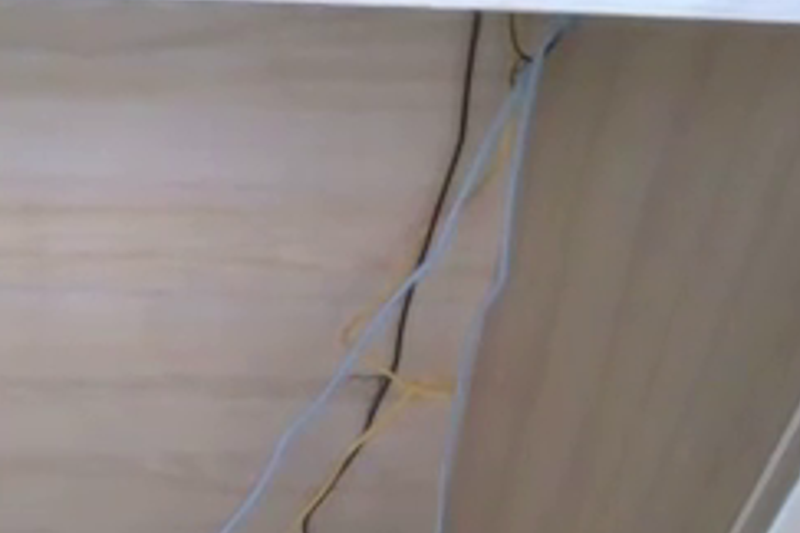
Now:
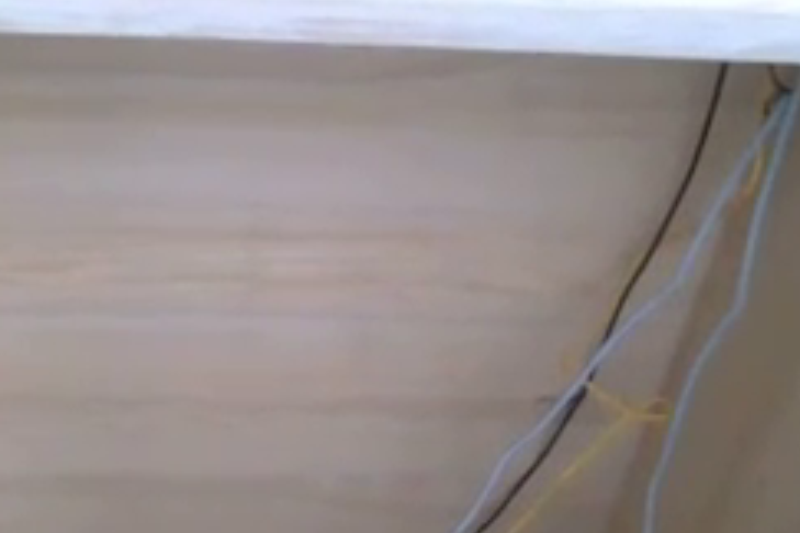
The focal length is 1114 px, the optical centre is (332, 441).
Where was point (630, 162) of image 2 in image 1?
[395, 135]
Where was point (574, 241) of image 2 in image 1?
[353, 216]
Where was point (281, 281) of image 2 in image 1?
[64, 256]
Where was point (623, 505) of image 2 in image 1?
[449, 485]
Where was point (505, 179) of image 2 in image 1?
[271, 152]
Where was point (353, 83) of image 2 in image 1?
[100, 55]
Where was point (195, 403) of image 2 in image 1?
[2, 379]
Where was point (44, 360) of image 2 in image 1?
out of view
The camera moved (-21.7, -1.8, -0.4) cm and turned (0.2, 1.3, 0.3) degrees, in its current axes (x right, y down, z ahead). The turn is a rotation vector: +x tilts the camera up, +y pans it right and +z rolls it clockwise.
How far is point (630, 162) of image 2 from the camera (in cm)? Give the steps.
Match in image 1: (395, 135)
Lens distortion: small
Corrected for the turn = (395, 135) rotated by (-0.2, -1.3, -0.3) degrees = (368, 139)
Parallax in x = 368 − 630 = -262 px
Pixels from centre = 368 − 332 = 36 px
Depth = (focal length × move right − pixels from centre × move ahead) ÷ parallax = (1114 × (-21.7) − 36 × (-0.4)) ÷ (-262) = (-24173.8 − (-14.4)) ÷ (-262) = -24159.4 ÷ (-262) = 92.2 cm
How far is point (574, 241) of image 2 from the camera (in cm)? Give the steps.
Match in image 1: (353, 216)
Lens distortion: small
Corrected for the turn = (353, 216) rotated by (-0.2, -1.3, -0.3) degrees = (327, 220)
Parallax in x = 327 − 574 = -247 px
Pixels from centre = 327 − 332 = -5 px
Depth = (focal length × move right − pixels from centre × move ahead) ÷ parallax = (1114 × (-21.7) − (-5) × (-0.4)) ÷ (-247) = (-24173.8 − 2) ÷ (-247) = -24175.8 ÷ (-247) = 97.9 cm
